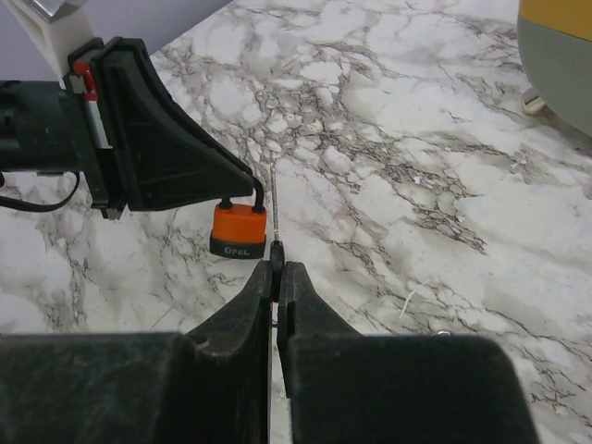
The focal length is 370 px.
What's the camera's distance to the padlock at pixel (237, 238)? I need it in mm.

290 mm.

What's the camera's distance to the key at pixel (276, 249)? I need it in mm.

146 mm.

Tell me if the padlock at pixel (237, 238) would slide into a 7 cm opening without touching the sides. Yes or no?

Yes.

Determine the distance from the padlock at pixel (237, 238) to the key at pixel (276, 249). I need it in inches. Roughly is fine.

6 in.

